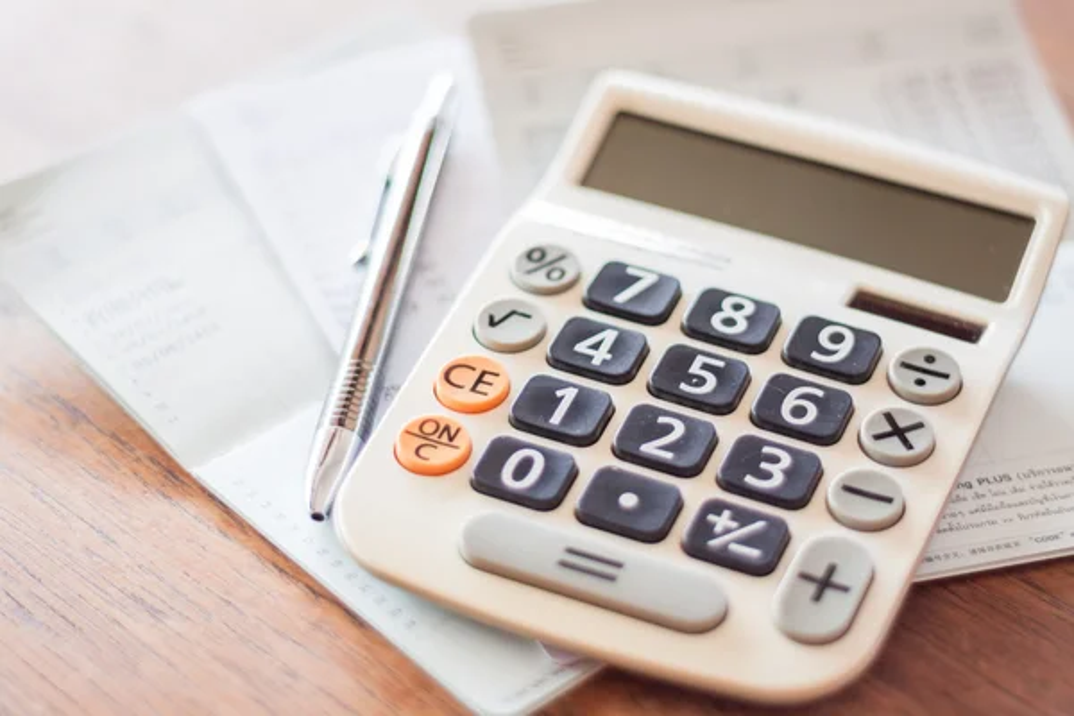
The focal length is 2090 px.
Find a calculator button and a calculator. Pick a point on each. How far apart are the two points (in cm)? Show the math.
Calculator button: pixel (595, 571), depth: about 41.5 cm
Calculator: pixel (706, 391), depth: about 44.6 cm
Offset across the image: about 4.3 cm
Depth offset = 44.6 - 41.5 = 3.1 cm
Total distance = sqrt(offset across the image^2 + depth offset^2) = sqrt(4.3^2 + 3.1^2) = 5.3 cm
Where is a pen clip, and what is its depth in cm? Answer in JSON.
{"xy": [380, 203], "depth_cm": 52.7}
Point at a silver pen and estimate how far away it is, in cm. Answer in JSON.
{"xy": [378, 298], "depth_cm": 48.7}
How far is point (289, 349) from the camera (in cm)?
49.1
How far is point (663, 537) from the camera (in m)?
0.422
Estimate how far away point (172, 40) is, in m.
0.603
